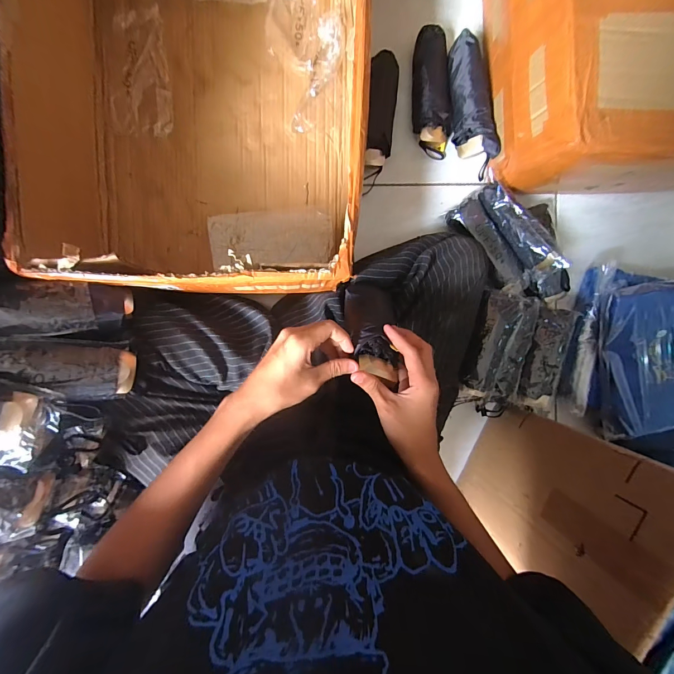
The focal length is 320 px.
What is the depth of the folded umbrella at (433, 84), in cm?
54.1
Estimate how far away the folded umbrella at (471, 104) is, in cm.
54.4
